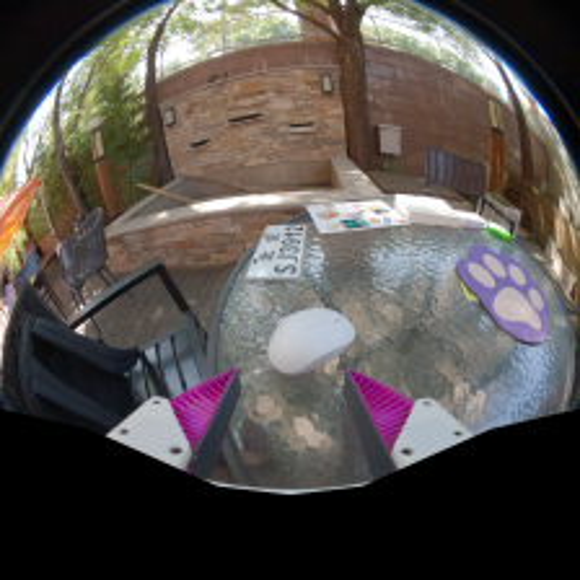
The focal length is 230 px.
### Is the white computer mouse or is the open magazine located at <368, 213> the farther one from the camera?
the open magazine

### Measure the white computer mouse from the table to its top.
1.3 inches

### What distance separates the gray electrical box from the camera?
93.9 inches

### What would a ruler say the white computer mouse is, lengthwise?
3.5 inches

